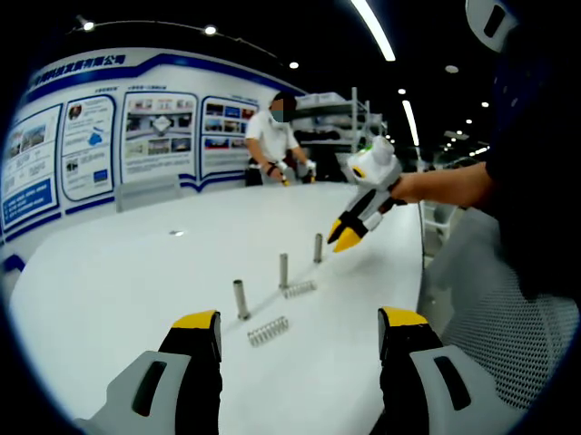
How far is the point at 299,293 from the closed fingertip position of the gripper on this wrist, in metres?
0.17

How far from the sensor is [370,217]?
289mm

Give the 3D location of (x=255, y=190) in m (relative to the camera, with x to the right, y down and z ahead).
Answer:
(-0.261, -0.207, 1.230)

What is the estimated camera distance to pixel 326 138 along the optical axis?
8.467 feet

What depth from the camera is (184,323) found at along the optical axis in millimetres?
78

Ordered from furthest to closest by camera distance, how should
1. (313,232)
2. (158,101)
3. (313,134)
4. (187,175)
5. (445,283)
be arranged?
(313,134) > (187,175) > (158,101) > (313,232) > (445,283)

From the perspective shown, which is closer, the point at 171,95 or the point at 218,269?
the point at 218,269

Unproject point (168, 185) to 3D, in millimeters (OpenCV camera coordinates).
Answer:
(-744, -218, 936)

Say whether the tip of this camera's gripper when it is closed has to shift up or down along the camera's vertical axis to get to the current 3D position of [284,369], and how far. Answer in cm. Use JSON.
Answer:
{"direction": "down", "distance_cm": 9.1}

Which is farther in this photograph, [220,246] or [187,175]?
[187,175]

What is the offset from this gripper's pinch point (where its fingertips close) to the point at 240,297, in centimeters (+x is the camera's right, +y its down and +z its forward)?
(-6.9, 3.1, 9.3)

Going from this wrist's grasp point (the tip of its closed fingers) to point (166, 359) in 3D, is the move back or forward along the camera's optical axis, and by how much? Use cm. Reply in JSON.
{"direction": "back", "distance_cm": 6.8}

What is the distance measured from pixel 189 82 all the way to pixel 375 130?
3134mm

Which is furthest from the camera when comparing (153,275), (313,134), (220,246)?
(313,134)

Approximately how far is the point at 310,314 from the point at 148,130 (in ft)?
7.65

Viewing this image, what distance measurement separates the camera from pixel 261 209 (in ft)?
2.49

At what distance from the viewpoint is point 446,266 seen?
242mm

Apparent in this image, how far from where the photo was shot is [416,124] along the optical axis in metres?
3.78

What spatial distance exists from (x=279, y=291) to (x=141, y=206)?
1.00 meters

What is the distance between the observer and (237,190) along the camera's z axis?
4.053 ft

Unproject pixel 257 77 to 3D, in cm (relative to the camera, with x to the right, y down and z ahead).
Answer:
(-60.1, -229.4, 236.5)

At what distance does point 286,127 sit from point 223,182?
141.0 cm

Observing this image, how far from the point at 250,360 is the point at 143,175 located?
2260 mm

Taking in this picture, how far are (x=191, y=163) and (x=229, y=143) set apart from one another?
635 millimetres

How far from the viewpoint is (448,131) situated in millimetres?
3355

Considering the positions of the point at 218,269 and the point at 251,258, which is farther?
the point at 251,258

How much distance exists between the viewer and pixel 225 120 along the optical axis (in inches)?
88.21
